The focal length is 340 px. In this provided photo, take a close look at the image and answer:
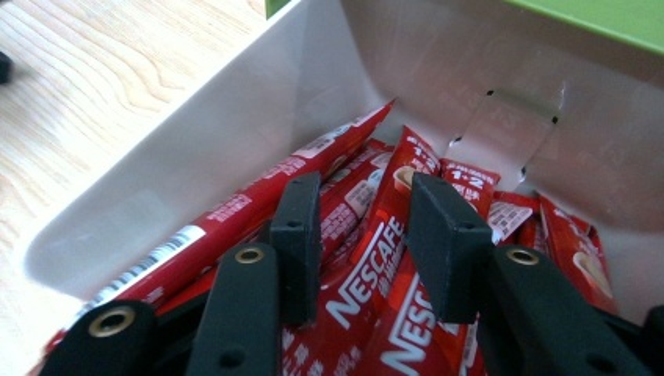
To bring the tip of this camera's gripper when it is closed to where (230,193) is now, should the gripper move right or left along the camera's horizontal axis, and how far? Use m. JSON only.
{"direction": "left", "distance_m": 0.040}

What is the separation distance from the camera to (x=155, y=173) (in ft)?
0.262

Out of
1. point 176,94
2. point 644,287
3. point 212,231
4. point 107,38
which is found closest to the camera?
point 212,231

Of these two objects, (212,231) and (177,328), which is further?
(212,231)

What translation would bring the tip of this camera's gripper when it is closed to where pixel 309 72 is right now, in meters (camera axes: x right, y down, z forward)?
(-0.016, -0.047, 0.002)

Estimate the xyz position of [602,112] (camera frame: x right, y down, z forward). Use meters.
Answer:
(0.080, -0.023, 0.099)

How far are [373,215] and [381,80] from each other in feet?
0.250

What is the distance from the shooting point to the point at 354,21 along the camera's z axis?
0.117m

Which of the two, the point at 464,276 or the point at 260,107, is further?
the point at 260,107

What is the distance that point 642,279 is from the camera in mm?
116

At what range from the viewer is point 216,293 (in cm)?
5.8

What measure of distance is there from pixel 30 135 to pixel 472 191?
270 mm

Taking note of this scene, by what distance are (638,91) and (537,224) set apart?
0.211 ft

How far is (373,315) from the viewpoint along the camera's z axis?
0.270ft

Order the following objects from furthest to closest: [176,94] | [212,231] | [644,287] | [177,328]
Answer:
[176,94]
[644,287]
[212,231]
[177,328]

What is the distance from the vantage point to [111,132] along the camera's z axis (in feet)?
0.724

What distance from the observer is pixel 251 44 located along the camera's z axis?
3.46 inches

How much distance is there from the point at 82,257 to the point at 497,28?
4.72 inches

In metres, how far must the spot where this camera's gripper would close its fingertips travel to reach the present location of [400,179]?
0.023

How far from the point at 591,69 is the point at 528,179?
0.199ft

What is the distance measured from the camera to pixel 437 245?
0.246 ft

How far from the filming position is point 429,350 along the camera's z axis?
0.077 metres

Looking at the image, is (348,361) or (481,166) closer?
(348,361)

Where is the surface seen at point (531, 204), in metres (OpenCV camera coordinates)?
(0.084, 0.006, 0.141)

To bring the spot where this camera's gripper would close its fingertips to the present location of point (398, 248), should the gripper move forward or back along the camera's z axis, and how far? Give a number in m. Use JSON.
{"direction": "back", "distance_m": 0.022}

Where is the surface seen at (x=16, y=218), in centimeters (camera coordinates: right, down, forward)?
(-17.8, 1.7, 19.2)
